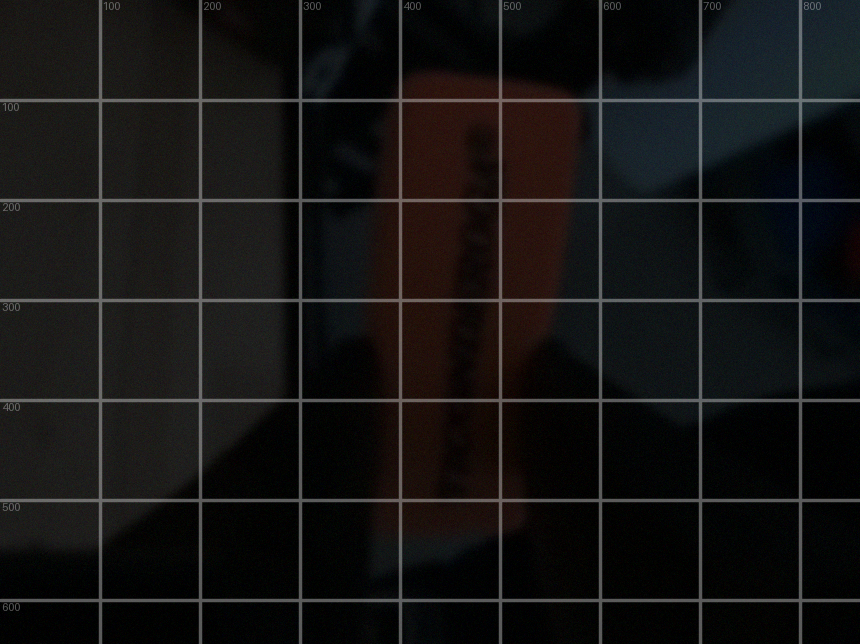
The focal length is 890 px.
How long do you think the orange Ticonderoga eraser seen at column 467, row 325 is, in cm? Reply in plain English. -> Along its longest axis, the orange Ticonderoga eraser seen at column 467, row 325 measures 5.4 centimetres.
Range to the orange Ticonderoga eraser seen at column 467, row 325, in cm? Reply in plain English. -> The range from the camera to the orange Ticonderoga eraser seen at column 467, row 325 is 10.1 centimetres.
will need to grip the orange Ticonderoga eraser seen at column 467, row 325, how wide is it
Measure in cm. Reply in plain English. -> The breadth of the orange Ticonderoga eraser seen at column 467, row 325 is about 2.1 centimetres.
